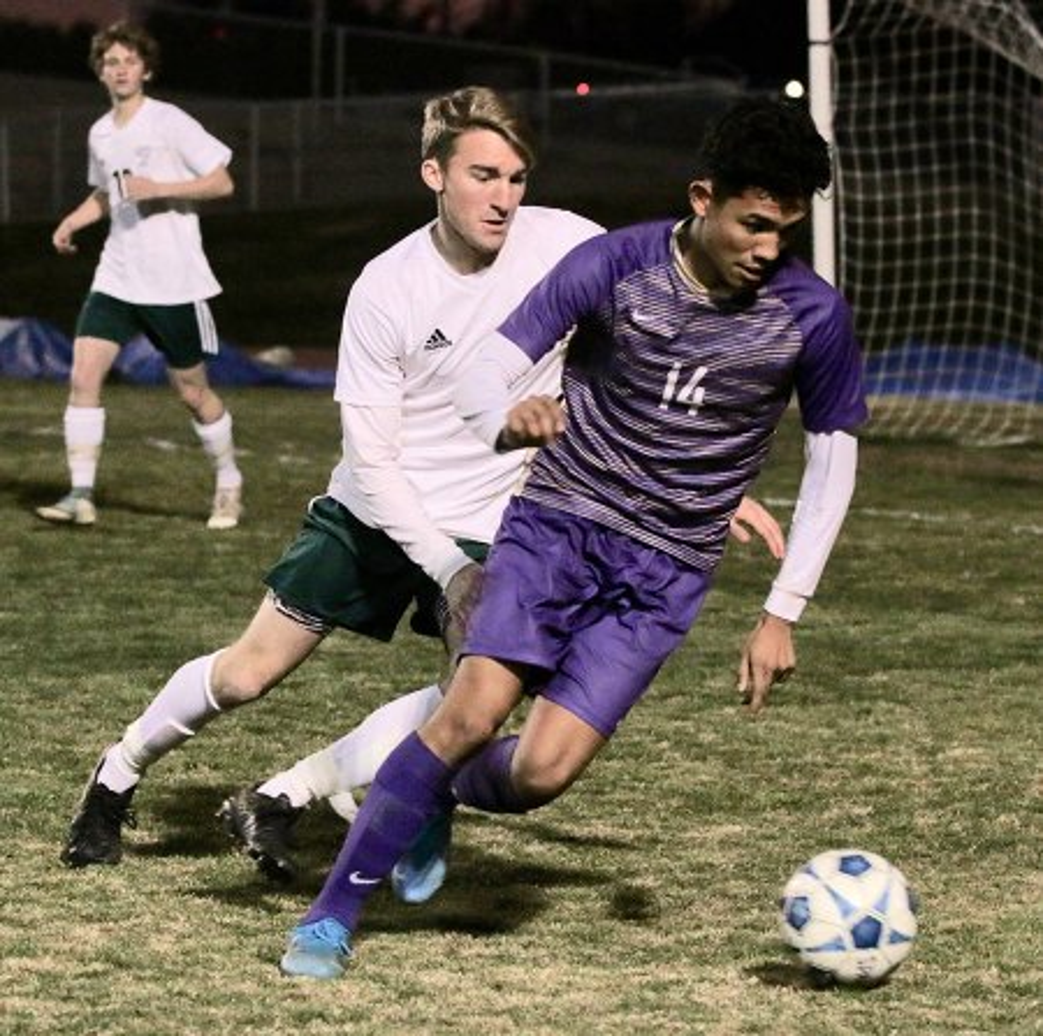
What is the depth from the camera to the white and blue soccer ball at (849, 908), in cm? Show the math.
Edge pixels: (780, 915), (917, 915)
True size across the line of sight ≈ 25.2 cm
Size in pixels = 917 − 780 = 137 px
Focal length ≈ 5460 px
Distance from the camera = focal length × true size / size in pixels = 5460 × 25.2 / 137 = 1004.3 cm
